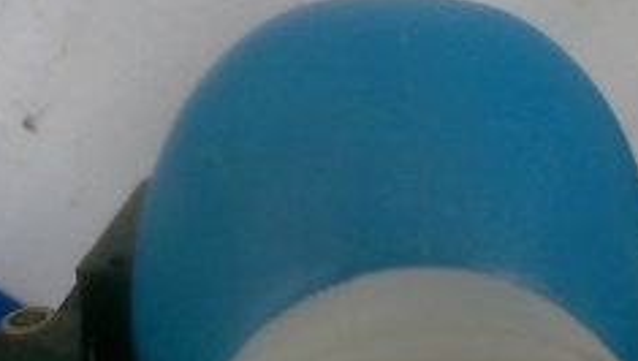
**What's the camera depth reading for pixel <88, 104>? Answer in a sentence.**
It's 27.4 cm away.

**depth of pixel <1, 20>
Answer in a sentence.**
The depth is 26.4 cm.

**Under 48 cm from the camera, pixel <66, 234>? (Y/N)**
Y.

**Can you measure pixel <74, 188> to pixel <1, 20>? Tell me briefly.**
Approximately 8.4 cm.

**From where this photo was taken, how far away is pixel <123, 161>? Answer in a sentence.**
It's roughly 28.1 cm from the lens.

